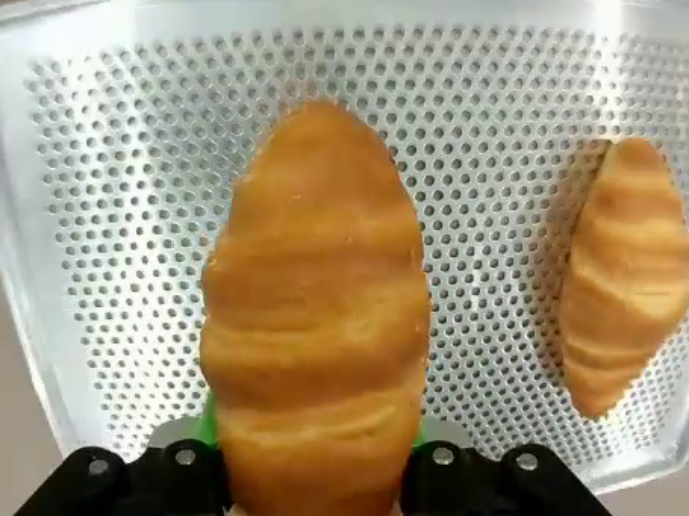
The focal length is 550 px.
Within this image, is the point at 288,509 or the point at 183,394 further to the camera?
the point at 183,394

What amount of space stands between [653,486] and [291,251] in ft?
1.288

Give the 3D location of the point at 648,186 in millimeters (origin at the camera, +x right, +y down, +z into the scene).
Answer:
(134, -30, 216)

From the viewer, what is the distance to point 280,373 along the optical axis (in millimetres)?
98

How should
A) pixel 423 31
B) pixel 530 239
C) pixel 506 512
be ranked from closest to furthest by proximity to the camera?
1. pixel 506 512
2. pixel 423 31
3. pixel 530 239

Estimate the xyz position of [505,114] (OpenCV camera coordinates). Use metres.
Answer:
(0.071, -0.062, 0.230)

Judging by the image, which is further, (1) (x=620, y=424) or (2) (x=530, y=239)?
(1) (x=620, y=424)

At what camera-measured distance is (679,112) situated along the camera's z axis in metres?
0.236

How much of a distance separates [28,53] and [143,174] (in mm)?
76

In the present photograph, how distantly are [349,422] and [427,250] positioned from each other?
161 mm

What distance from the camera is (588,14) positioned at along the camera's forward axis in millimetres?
213

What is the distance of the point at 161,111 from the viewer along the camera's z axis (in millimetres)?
214

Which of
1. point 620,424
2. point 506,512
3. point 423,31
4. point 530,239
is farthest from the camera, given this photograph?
point 620,424

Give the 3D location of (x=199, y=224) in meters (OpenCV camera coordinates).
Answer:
(-0.064, -0.015, 0.238)

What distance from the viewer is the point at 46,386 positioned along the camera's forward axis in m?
0.254

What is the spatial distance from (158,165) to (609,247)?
0.199 m

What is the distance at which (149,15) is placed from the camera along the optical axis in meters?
0.198

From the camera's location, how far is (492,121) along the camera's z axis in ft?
0.753

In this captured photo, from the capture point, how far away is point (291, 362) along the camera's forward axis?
9.8 centimetres

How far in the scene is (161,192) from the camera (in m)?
0.228

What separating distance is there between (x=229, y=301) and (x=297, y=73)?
143 millimetres

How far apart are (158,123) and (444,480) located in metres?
0.182

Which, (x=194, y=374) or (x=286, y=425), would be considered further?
(x=194, y=374)
